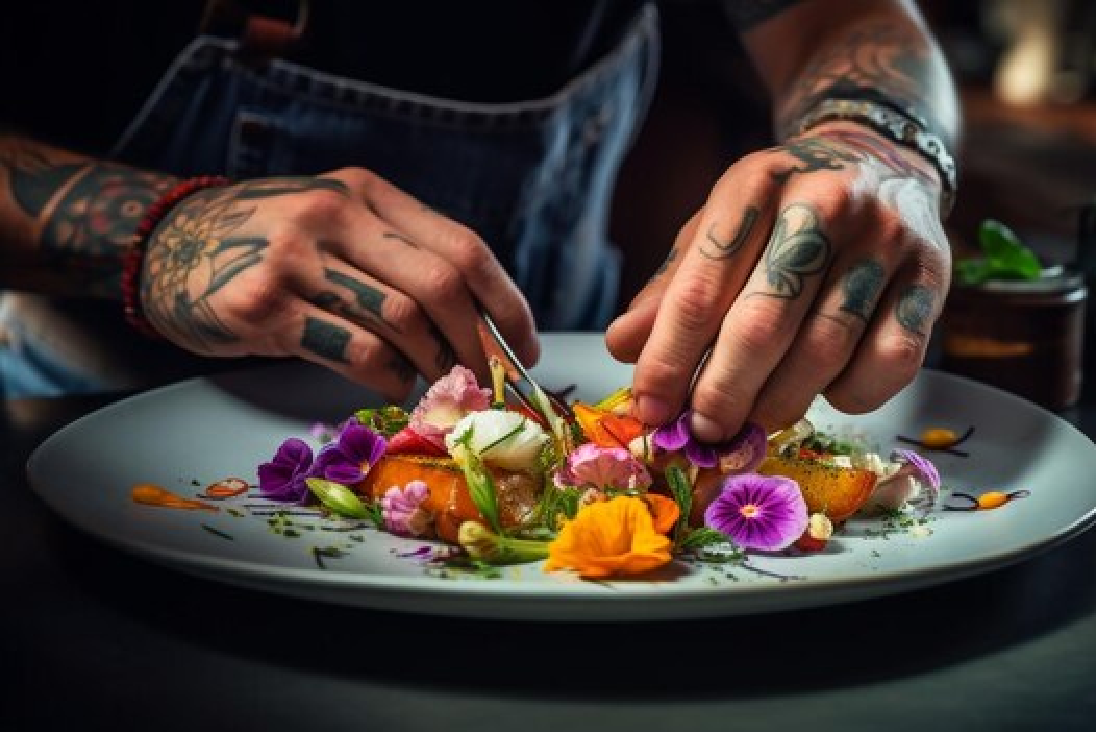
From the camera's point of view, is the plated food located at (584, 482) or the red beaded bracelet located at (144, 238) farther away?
My answer is the red beaded bracelet.
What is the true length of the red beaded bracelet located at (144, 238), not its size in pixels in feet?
Best guess, 0.3 feet.
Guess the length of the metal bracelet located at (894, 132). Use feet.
Estimated 0.3 feet.
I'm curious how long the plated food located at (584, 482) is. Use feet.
around 1.0 feet
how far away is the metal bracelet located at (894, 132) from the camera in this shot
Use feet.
4.3 feet, roughly.
